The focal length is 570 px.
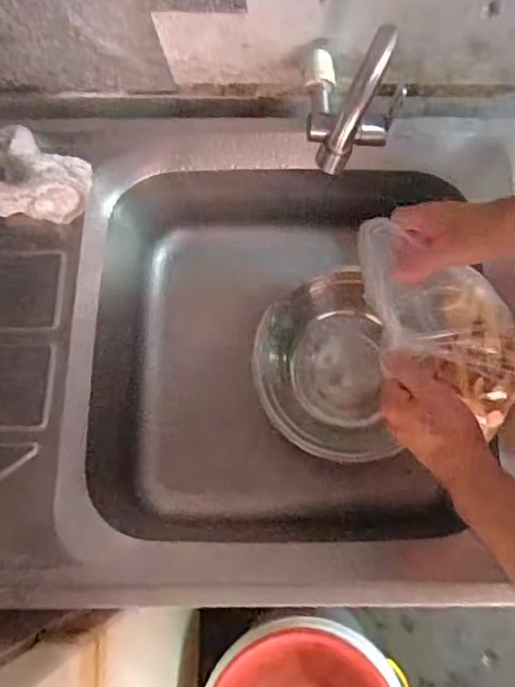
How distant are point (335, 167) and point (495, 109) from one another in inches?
15.23

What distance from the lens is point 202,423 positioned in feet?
2.559

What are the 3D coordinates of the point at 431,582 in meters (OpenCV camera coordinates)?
(0.160, 0.217, 0.530)

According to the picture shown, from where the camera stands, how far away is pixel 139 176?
667mm

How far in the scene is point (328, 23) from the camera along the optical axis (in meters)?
0.527

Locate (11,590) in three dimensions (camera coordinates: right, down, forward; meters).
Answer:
(-0.221, 0.222, 0.560)

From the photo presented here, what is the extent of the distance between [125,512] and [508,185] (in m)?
0.578

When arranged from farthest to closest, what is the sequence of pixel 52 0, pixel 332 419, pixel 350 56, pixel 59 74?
1. pixel 332 419
2. pixel 59 74
3. pixel 350 56
4. pixel 52 0

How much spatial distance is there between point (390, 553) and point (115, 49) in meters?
0.575

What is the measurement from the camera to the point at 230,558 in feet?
1.852

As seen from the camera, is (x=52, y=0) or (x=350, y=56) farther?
(x=350, y=56)

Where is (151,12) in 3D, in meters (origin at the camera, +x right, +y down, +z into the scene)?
(-0.100, -0.314, 0.531)

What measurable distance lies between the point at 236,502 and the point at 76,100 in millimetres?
523

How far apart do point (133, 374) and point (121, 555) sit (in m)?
0.264

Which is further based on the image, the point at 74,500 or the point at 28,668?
the point at 74,500

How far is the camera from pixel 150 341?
78.9 cm

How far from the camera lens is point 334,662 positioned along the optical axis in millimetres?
951

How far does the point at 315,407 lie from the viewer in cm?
74.0

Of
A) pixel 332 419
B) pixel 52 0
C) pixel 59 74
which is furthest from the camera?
pixel 332 419

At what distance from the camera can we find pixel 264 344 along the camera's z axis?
74.7 cm

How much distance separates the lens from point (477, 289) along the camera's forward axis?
0.539 meters

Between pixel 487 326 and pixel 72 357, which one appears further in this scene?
pixel 72 357

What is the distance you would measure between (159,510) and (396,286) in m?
0.394
